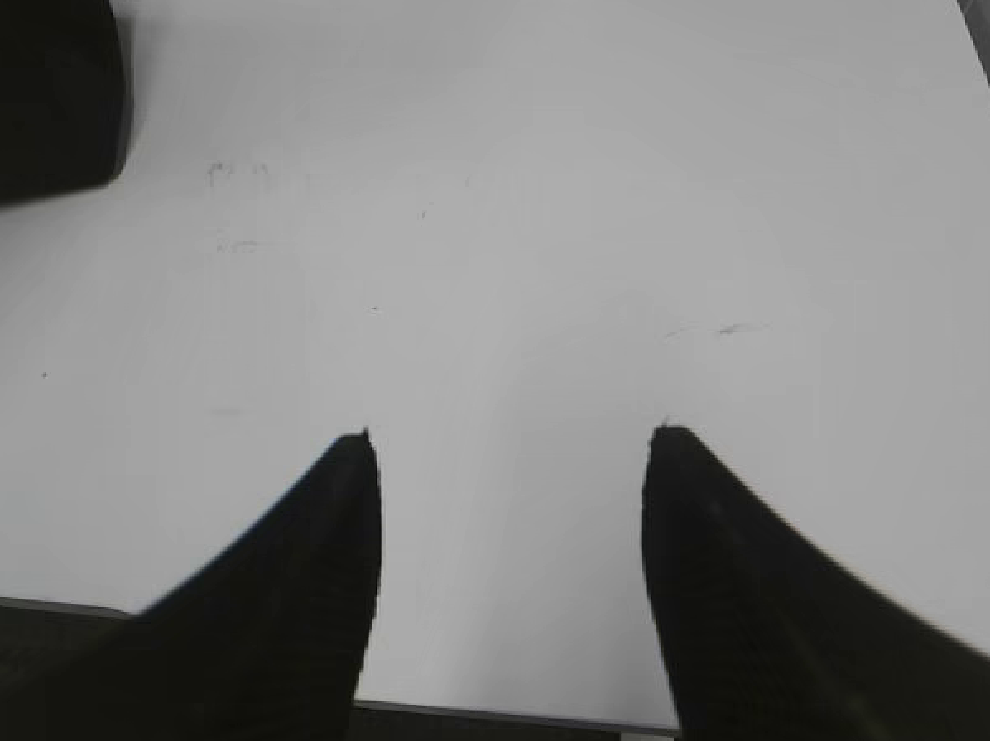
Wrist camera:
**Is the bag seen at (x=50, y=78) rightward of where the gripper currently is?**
No

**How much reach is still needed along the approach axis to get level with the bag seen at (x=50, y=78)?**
32.1 cm

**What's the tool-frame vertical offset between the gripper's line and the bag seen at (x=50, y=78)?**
1.9 cm up

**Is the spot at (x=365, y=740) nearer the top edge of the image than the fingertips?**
No

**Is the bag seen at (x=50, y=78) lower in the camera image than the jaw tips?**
No

